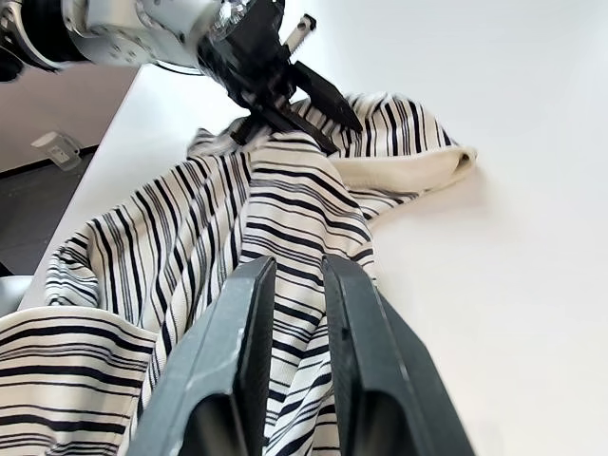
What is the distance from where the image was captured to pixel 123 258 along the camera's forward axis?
0.226 m

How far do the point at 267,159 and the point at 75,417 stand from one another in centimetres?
19.4

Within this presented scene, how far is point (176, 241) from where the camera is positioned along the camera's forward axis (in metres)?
0.220

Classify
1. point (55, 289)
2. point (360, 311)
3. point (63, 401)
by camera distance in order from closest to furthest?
point (360, 311)
point (63, 401)
point (55, 289)

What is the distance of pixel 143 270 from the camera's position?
0.217 meters

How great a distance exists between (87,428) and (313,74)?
0.901 feet

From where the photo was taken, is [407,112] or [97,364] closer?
[97,364]

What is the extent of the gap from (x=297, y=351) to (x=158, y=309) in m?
0.102

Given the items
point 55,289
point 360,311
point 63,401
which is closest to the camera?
point 360,311

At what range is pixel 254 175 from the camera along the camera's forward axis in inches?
8.47

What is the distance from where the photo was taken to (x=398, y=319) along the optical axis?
0.213ft

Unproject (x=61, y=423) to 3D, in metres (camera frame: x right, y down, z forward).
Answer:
(-0.128, 0.096, 0.151)

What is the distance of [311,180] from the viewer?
0.645 feet

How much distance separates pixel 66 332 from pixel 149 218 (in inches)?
4.12

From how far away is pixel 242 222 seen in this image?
205 millimetres

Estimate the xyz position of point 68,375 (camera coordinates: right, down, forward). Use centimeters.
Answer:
(-13.0, 7.4, 16.0)

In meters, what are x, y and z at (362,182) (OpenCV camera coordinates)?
(0.043, -0.044, 0.206)

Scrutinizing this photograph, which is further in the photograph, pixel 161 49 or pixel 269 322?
pixel 161 49

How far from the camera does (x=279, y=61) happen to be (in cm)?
21.4

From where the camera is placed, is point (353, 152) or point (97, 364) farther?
point (353, 152)

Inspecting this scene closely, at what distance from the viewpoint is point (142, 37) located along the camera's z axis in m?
0.226

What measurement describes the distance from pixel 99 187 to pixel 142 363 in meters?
0.227

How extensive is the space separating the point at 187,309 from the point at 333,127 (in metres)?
0.180
